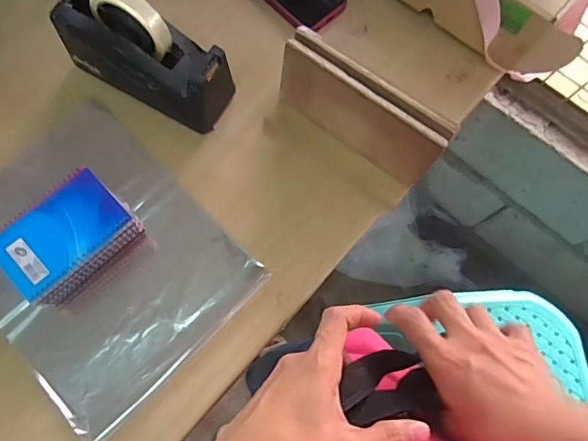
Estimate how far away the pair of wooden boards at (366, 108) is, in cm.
50.8
